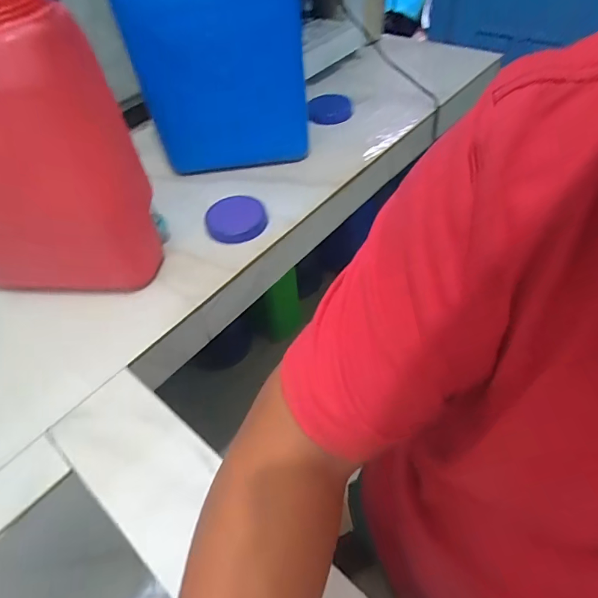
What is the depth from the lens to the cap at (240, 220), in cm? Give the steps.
Edge pixels: (204, 220), (268, 220)
Actual size across the line of sight ≈ 12.3 cm
Size in the image = 268 - 204 = 64 px
Focal length ≈ 410 px
Distance from the camera = focal length · actual size / size in the image = 410 · 12.3 / 64 = 78.8 cm
